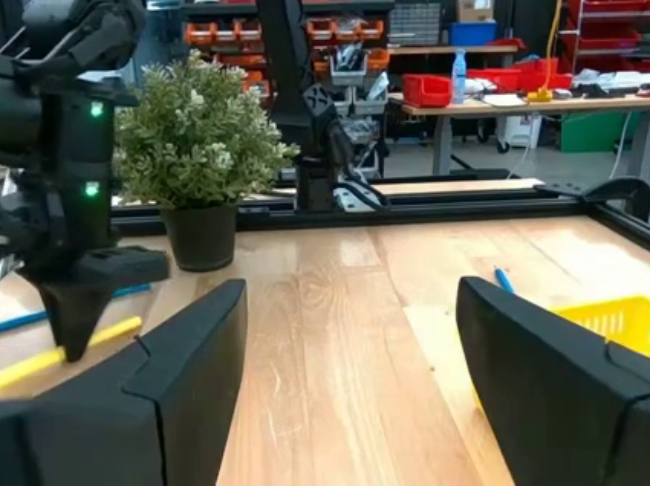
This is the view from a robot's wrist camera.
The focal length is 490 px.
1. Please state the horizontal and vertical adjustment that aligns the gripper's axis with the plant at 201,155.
Left by 10.5 cm, then down by 5.3 cm.
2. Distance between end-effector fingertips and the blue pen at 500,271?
44.4 cm.
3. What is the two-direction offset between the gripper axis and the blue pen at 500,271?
Right by 19.2 cm, then down by 17.9 cm.
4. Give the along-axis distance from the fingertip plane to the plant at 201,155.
34.5 cm.
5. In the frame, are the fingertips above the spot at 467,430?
Yes.
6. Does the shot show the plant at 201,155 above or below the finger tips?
Above.
